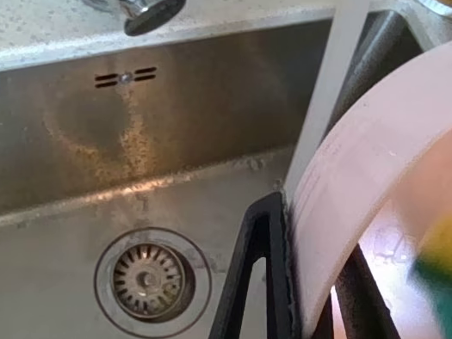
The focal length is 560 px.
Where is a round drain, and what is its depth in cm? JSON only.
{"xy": [152, 281], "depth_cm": 58.2}
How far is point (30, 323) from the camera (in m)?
0.544
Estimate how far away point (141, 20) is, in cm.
37.3
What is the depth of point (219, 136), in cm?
59.9
